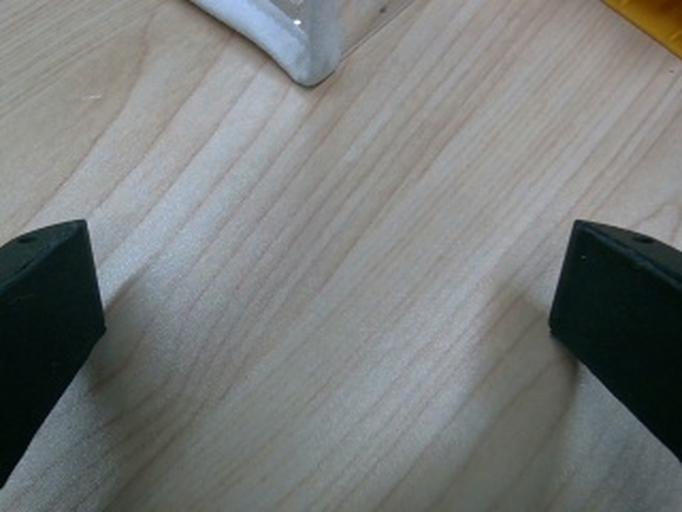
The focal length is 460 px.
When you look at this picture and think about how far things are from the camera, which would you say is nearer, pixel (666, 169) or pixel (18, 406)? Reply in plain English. Pixel (18, 406).
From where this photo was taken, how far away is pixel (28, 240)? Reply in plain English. It's roughly 0.069 metres from the lens.
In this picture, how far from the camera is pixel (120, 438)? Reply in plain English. The camera is 0.084 metres from pixel (120, 438).
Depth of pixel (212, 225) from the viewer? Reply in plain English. Maybe 0.101 metres.
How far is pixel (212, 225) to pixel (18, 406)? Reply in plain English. It comes to 0.053 metres.
